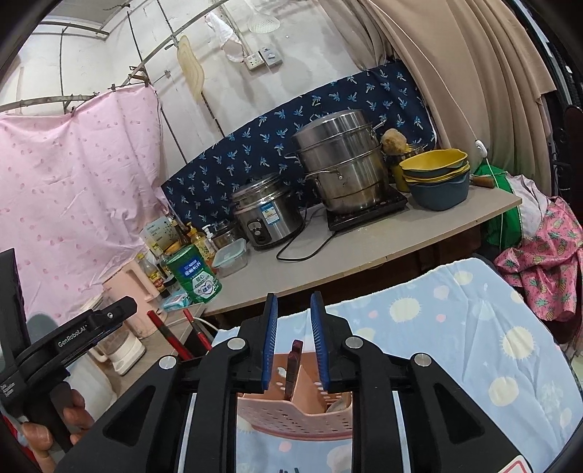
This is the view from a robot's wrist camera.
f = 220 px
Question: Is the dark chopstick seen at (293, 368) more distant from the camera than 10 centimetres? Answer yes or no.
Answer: Yes.

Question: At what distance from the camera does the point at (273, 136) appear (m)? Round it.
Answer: 0.95 metres.

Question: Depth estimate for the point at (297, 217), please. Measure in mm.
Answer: 906 millimetres.

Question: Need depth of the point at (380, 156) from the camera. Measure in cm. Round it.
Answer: 66 centimetres.

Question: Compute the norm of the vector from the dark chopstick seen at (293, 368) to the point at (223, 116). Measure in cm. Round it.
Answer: 122 centimetres.

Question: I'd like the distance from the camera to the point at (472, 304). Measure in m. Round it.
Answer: 0.30 metres.

